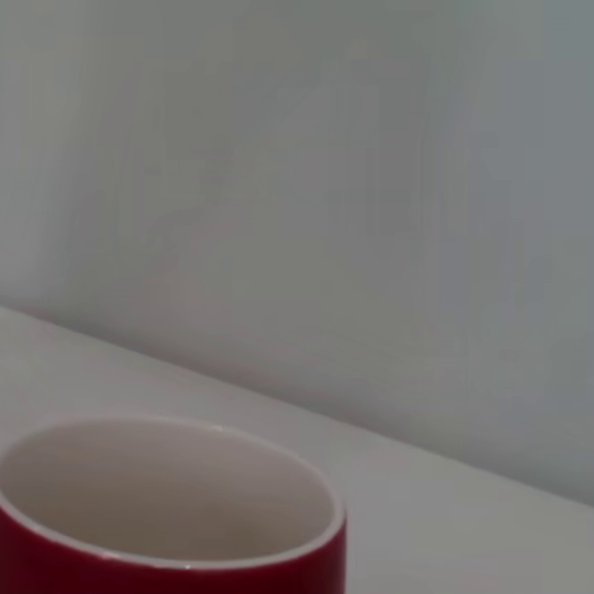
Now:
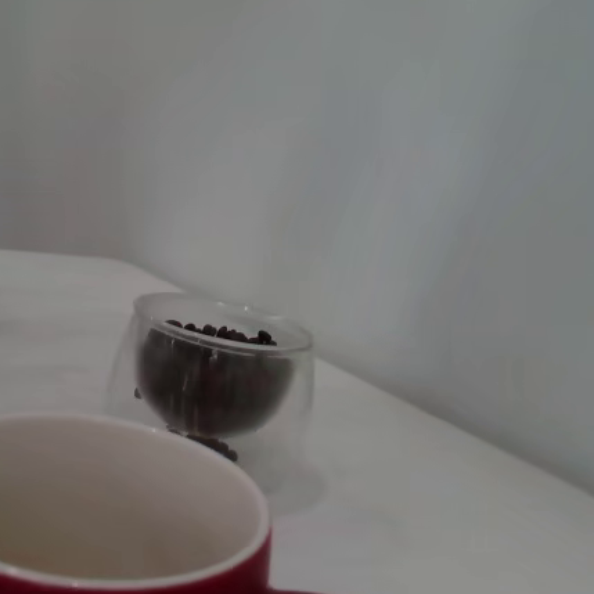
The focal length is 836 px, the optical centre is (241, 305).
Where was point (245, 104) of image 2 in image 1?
out of view
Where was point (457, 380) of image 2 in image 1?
[96, 295]
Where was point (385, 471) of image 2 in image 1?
[23, 381]
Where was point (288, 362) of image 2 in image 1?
out of view
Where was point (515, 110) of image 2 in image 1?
[111, 39]
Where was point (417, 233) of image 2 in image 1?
[42, 162]
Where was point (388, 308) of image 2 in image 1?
[26, 237]
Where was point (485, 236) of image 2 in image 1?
[102, 159]
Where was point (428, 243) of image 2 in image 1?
[54, 170]
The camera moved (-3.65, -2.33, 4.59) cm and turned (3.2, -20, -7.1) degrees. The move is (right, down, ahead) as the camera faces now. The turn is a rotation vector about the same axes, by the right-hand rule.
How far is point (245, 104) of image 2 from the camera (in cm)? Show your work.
In image 1: out of view, so can't triangulate
Estimated depth ≈ 71.3 cm
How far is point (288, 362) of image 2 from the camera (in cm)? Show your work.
In image 1: out of view, so can't triangulate
Estimated depth ≈ 37.2 cm
